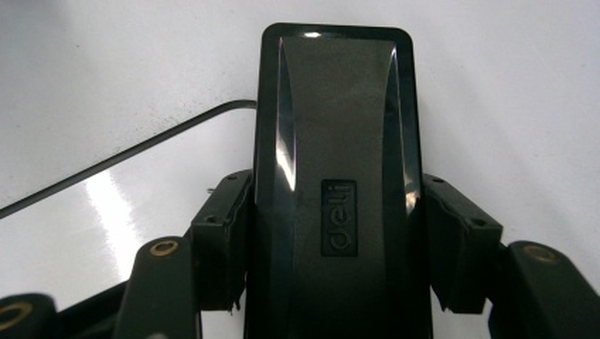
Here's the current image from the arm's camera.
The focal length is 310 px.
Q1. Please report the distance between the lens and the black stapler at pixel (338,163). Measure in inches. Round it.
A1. 3 inches.

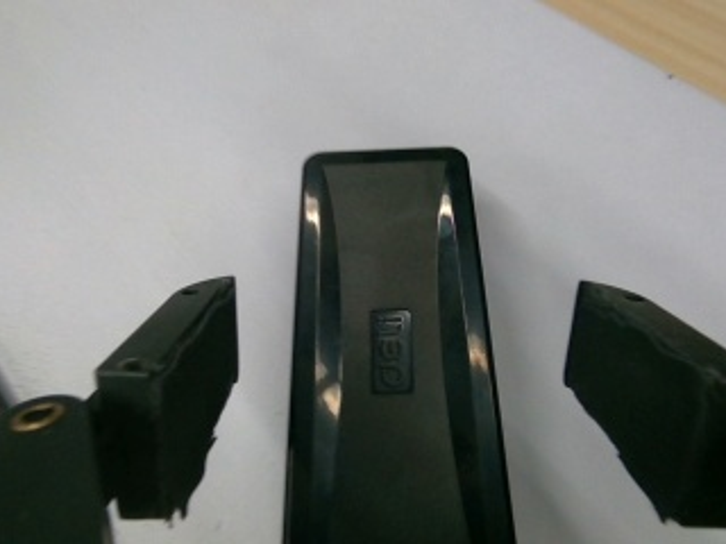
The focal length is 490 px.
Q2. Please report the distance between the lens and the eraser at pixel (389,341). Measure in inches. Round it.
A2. 5 inches.

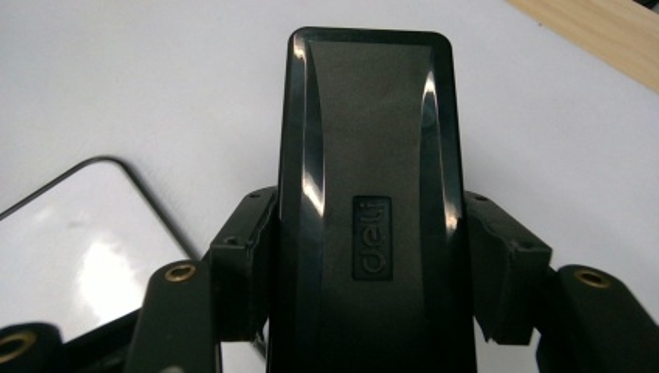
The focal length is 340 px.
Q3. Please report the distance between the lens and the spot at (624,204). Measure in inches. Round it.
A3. 7 inches.

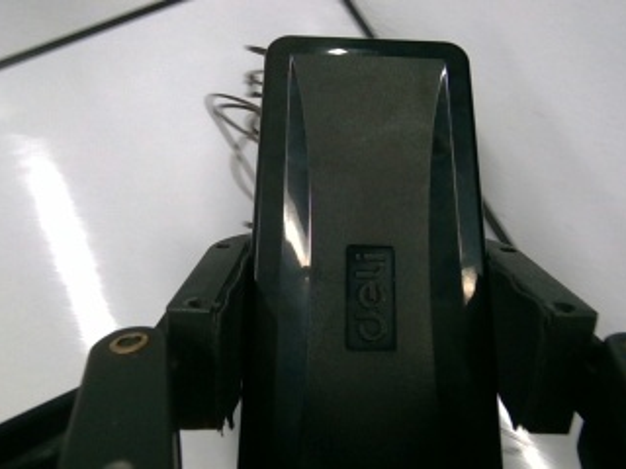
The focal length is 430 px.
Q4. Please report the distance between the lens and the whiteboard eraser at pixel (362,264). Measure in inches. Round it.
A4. 3 inches.

